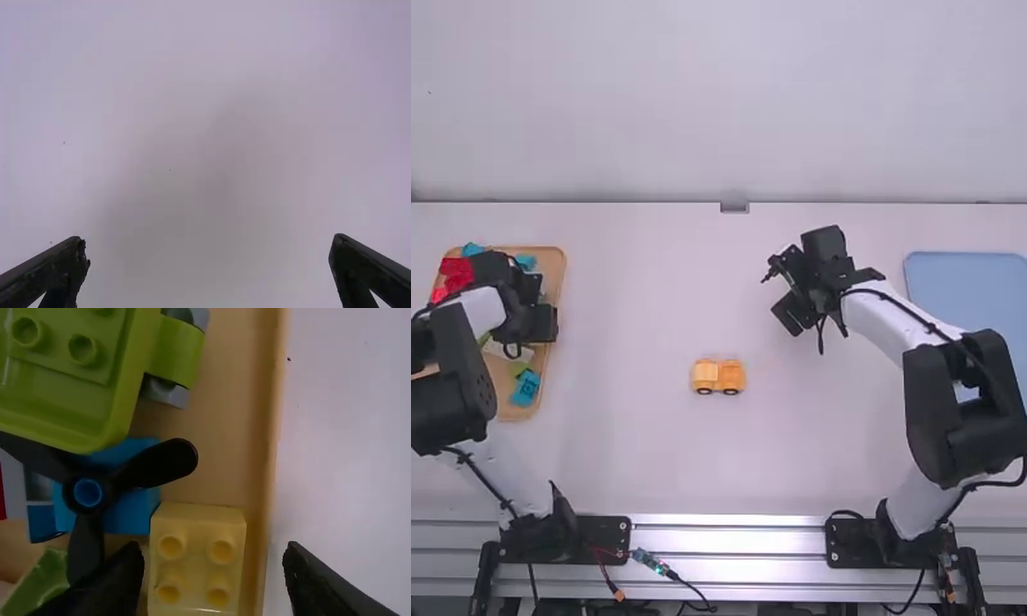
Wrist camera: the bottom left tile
the blue block near 132,512 left-right offset from the fingertips (centimeters; count right as positive)	-2.7
the black propeller near 155,464 alignment move from the gripper's centerline (centimeters; use signs: + is right and up)	-1.8, 3.9
required vertical TCP shift to the blue block near 132,512, wrist frame (centimeters; use signs: + is up)	2.1
hand lateral shift for the yellow block near 197,559 (centimeters; count right as positive)	-0.5
measured depth of the black propeller near 155,464 (centimeters)	7.7
